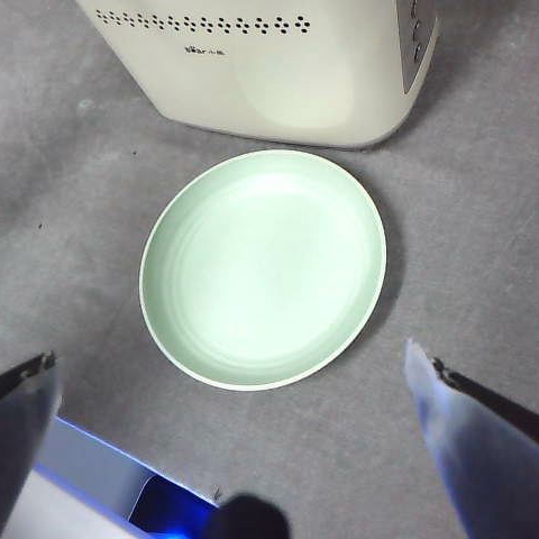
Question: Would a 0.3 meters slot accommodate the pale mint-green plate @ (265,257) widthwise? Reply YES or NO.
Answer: YES.

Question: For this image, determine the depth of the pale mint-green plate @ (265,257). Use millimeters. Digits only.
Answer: 408

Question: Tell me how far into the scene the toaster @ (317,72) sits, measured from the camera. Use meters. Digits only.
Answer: 0.332

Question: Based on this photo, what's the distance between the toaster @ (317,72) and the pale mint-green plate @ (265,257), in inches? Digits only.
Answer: 5.7

